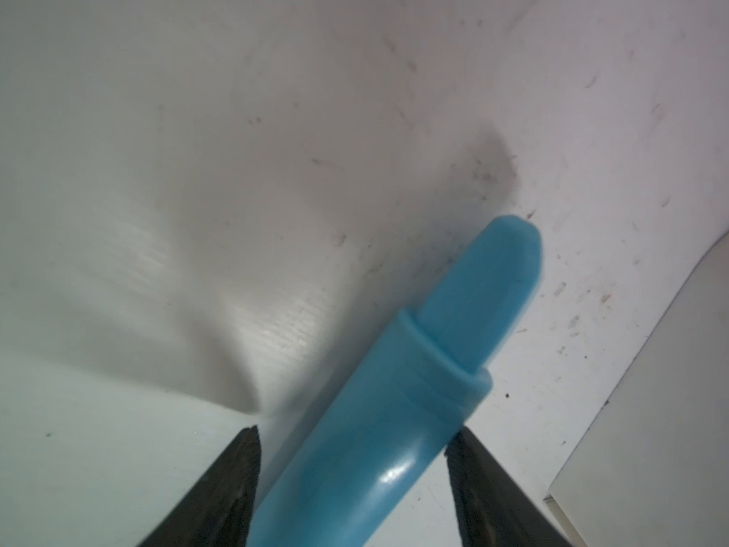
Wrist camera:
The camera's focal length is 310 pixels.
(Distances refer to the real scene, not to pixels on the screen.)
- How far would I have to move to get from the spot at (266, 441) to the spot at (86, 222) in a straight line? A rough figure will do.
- ~3 inches
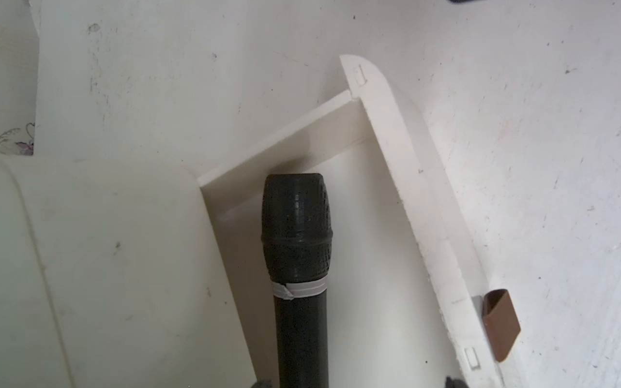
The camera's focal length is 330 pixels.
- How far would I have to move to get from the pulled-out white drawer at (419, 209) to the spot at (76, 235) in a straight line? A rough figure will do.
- ~5 inches
